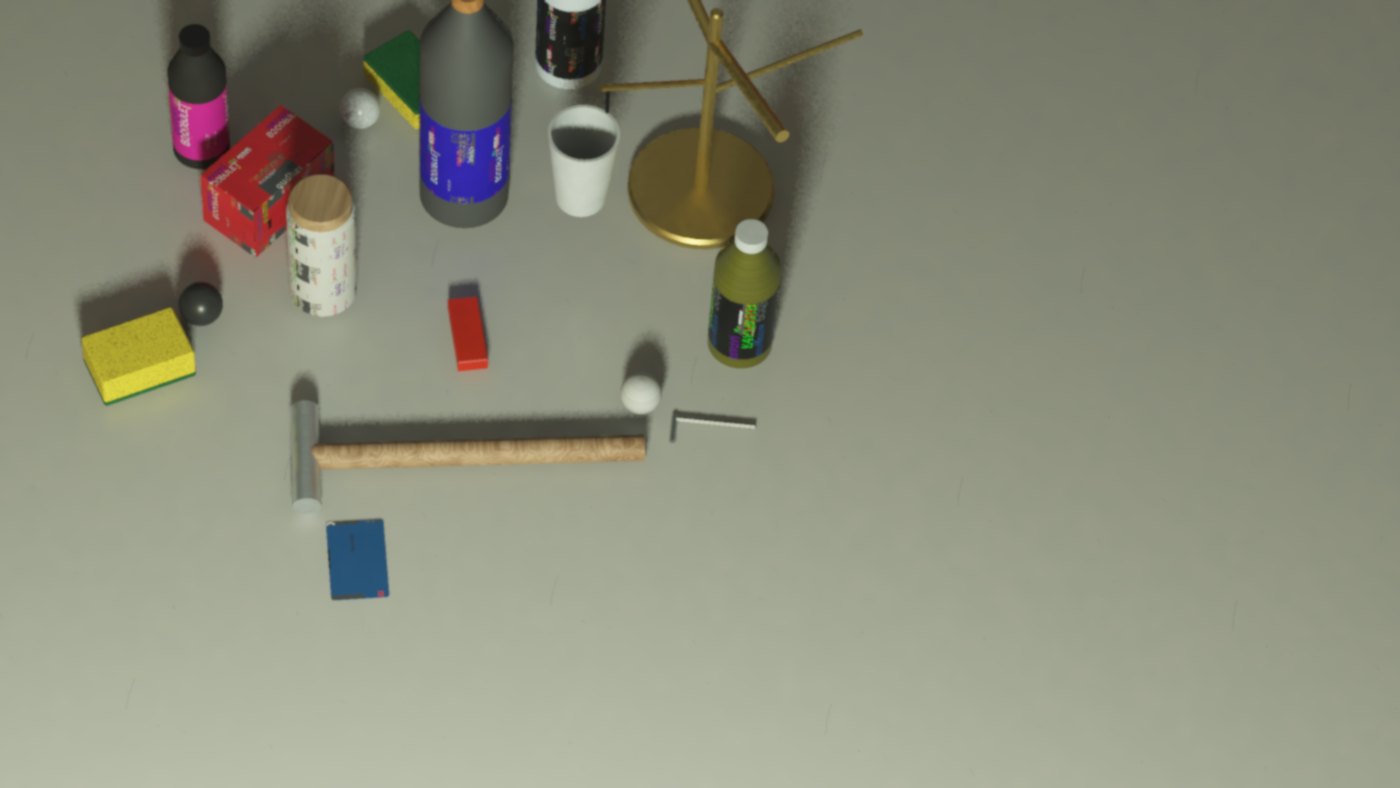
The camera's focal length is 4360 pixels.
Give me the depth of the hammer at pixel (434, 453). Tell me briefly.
Depth: 4.09 m.
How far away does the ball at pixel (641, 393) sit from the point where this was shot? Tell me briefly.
That's 4.13 m.
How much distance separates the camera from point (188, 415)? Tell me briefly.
Estimated at 4.13 m.
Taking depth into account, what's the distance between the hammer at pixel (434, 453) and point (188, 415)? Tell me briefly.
Looks like 0.24 m.
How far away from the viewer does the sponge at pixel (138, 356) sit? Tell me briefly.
Close to 4.12 m.
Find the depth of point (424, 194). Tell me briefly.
Close to 4.26 m.
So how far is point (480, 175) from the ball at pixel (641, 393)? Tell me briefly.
Approximately 0.27 m.
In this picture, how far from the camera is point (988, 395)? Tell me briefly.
The camera is 4.19 m from point (988, 395).
